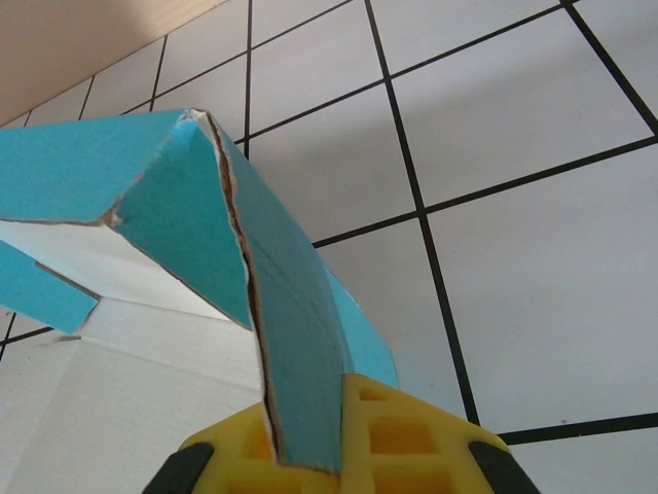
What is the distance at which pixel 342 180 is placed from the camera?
222 millimetres

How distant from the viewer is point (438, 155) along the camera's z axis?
20.4cm

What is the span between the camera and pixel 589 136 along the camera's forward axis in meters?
0.175

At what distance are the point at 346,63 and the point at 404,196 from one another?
0.120 metres

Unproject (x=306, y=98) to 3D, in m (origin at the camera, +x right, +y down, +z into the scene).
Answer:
(-0.014, -0.101, 0.268)

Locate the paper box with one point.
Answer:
[283,310]

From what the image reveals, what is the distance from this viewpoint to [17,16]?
38.3 centimetres

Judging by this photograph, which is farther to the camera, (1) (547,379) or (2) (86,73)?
(2) (86,73)

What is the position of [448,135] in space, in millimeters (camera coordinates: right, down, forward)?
(61, -59, 207)

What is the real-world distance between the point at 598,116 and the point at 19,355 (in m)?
0.365

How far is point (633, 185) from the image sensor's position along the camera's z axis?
159 mm

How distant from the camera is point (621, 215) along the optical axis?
0.156 meters

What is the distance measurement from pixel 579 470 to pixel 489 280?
0.070 m

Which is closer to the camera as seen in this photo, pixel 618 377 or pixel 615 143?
pixel 618 377

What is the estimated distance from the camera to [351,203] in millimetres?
213

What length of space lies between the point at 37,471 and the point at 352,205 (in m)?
0.222

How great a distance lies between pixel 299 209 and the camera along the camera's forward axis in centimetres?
22.6

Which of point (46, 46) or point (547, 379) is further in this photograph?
point (46, 46)
